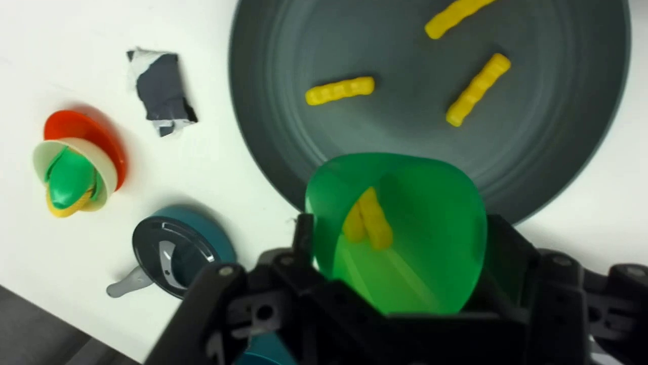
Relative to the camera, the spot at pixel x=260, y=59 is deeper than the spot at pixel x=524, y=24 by five centimetres.
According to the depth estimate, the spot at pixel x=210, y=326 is nine centimetres from the camera.
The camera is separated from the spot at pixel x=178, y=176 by thirty-eight centimetres.
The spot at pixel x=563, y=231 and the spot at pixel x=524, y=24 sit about seventeen centimetres from each other.
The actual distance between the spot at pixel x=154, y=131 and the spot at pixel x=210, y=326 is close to thirty-two centimetres.
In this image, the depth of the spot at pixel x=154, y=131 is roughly thirty-six centimetres.
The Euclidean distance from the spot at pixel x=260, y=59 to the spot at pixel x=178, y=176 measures sixteen centimetres.
